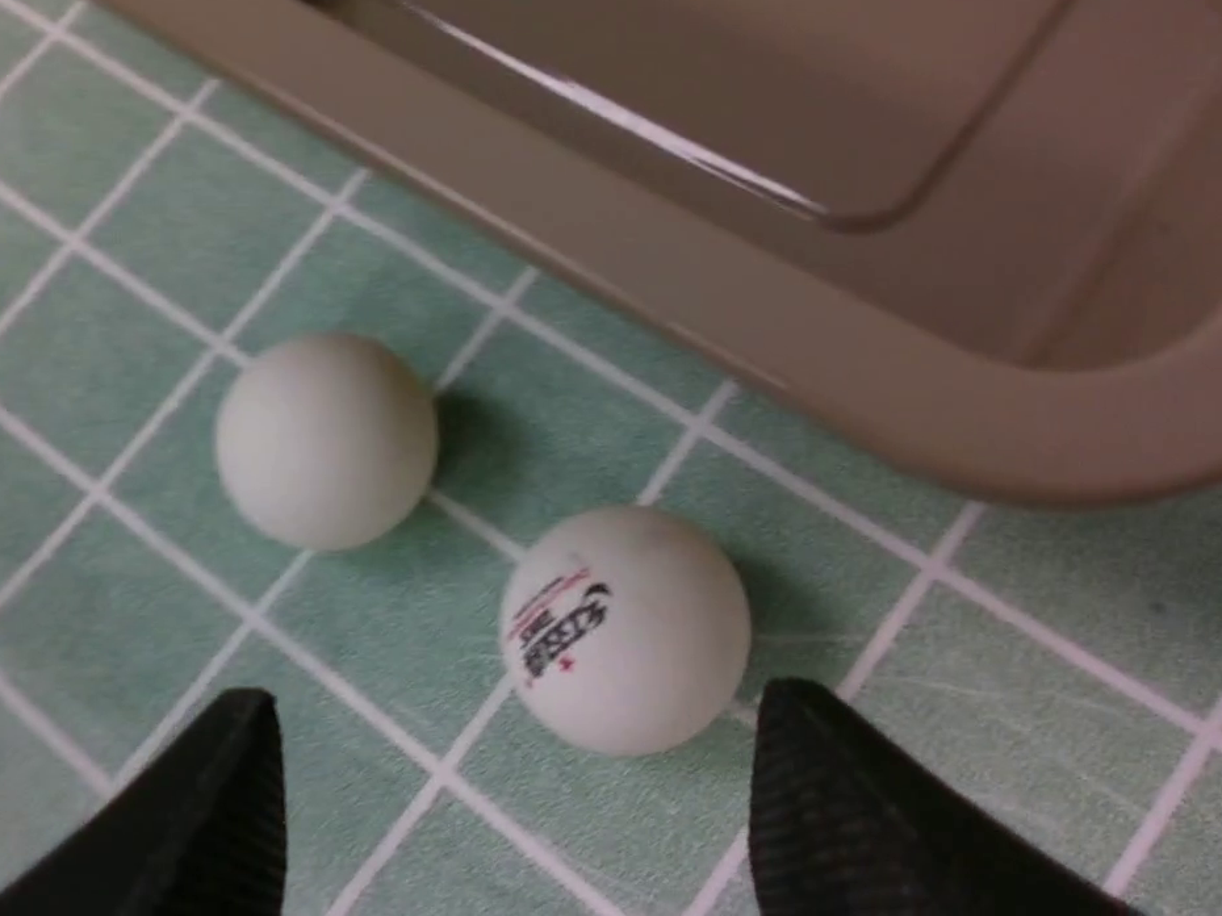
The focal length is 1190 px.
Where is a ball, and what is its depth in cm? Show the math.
Position in the image: (626, 618)
Opposite edges: (501, 630), (750, 630)
Apparent size = 750 - 501 = 249 px
Real size: about 3.9 cm
Depth = focal length * real size / apparent size = 1190 * 3.9 / 249 = 18.6 cm
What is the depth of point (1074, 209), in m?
0.219
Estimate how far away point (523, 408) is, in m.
0.233
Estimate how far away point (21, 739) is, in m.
0.231
